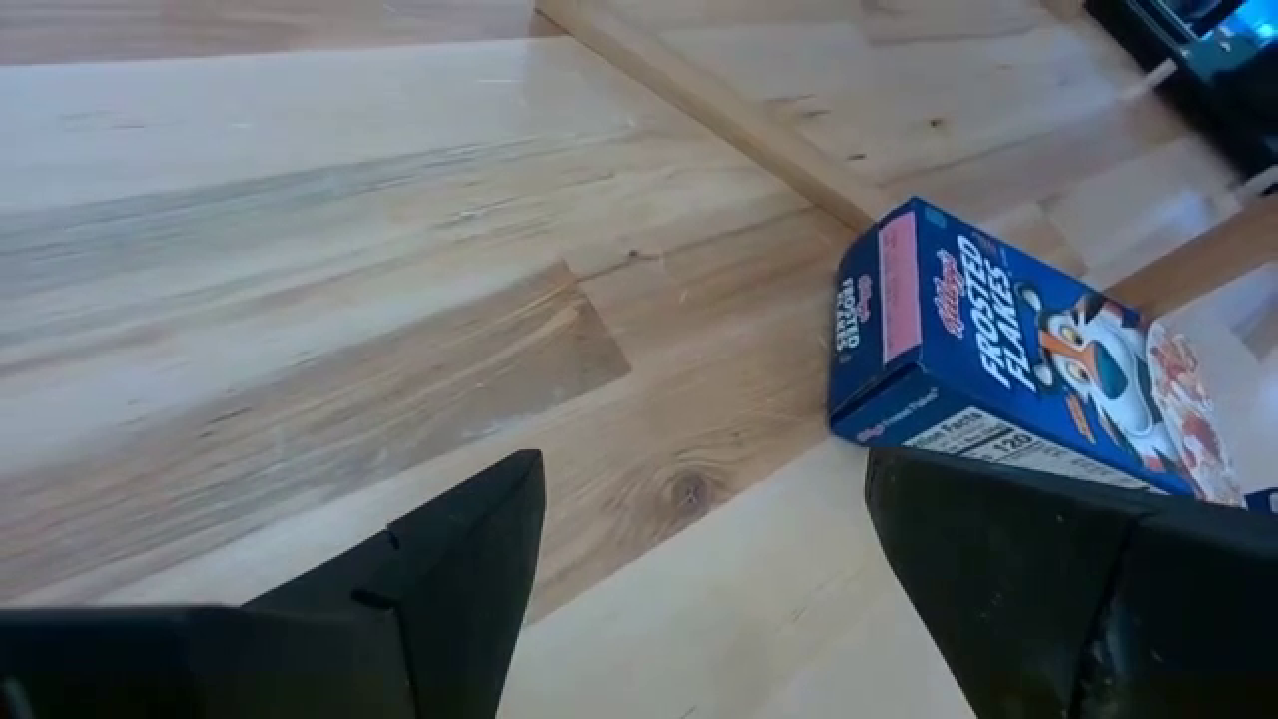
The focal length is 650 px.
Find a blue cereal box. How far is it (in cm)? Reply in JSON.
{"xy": [1001, 368], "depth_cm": 18.2}
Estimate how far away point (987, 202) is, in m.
0.318
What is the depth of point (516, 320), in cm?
17.7
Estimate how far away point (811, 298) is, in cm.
23.1
